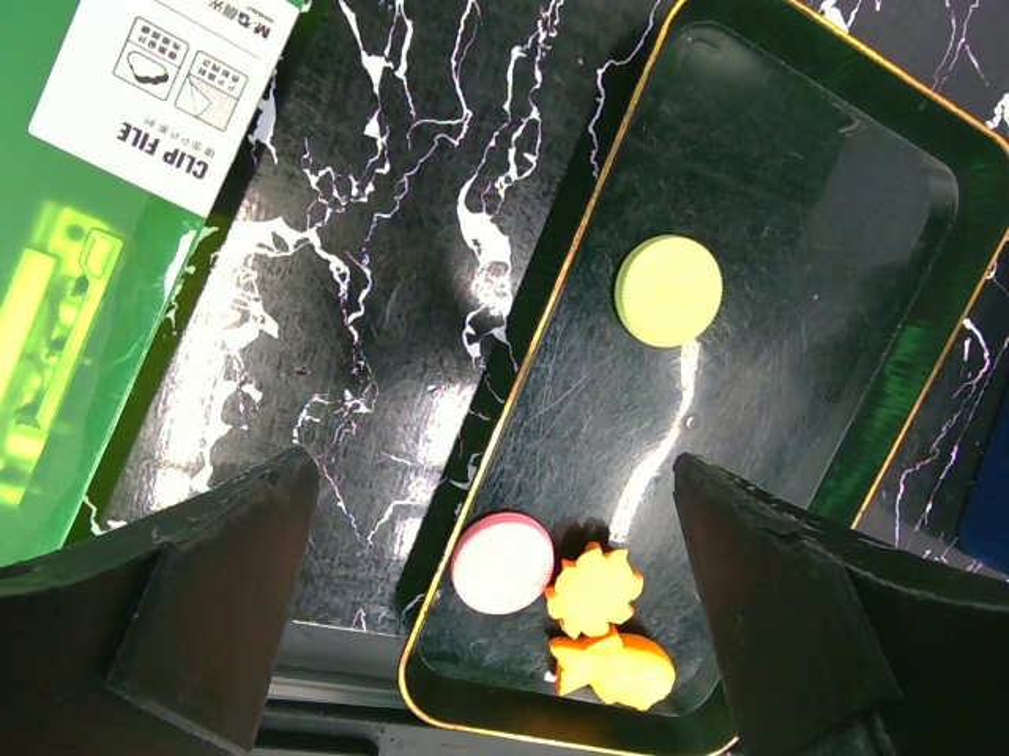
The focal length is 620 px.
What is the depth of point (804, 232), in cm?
26.4
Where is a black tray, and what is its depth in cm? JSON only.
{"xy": [842, 196], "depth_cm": 26.4}
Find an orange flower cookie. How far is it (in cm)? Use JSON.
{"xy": [593, 591], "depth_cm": 26.5}
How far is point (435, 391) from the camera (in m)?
0.246
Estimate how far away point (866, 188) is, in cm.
26.5
